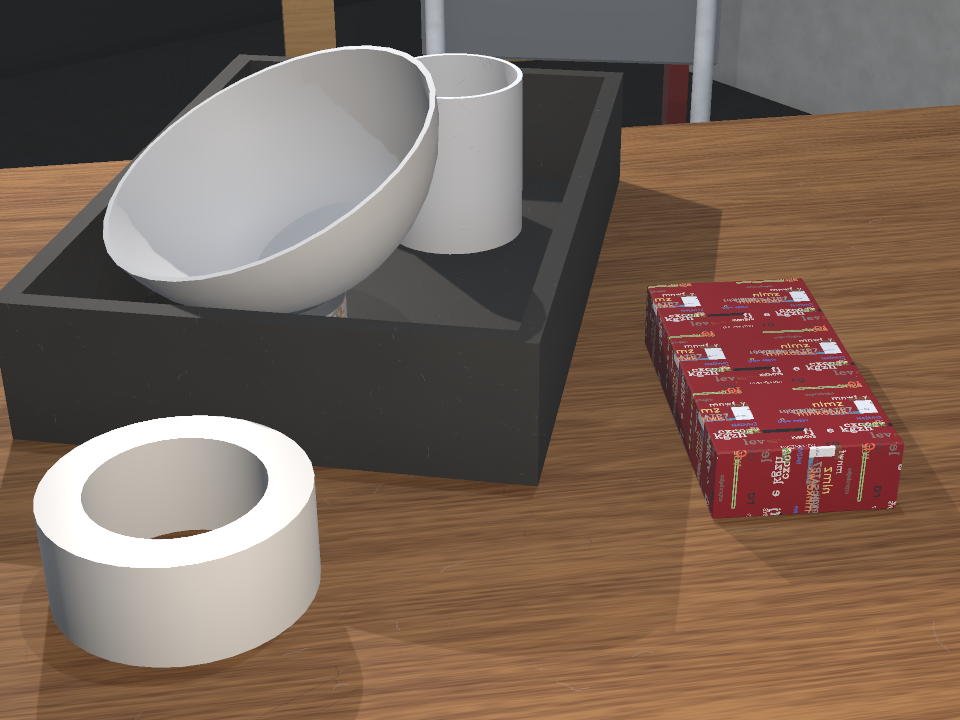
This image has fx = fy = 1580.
Prompt: How far is the bowl near [281, 183] from where the picture was taken?
a: 44.6 cm
b: 86.7 cm
c: 168.6 cm
Response: b: 86.7 cm

Prompt: How far back from the lens is the box near [769, 400]?
a: 42.7 cm
b: 124.3 cm
c: 72.9 cm
d: 25.1 cm
Response: c: 72.9 cm

Prompt: Which is the far one, the surface at [853, 560] or the surface at [321, 2]?
a: the surface at [853, 560]
b: the surface at [321, 2]
Response: b: the surface at [321, 2]

Prompt: Check which of the surface at [331, 511] and the surface at [945, 32] is farther from the camera.
a: the surface at [945, 32]
b: the surface at [331, 511]
Response: a: the surface at [945, 32]

Prompt: Tell me the depth offset from the surface at [389, 401] to the surface at [489, 201].
a: 45.9 cm
b: 21.7 cm
c: 96.9 cm
Response: b: 21.7 cm

Prompt: Tell me how far into the scene the surface at [687, 418] sits, measured from the camera.
a: 267.9 cm
b: 506.3 cm
c: 75.0 cm
d: 141.7 cm
Response: c: 75.0 cm

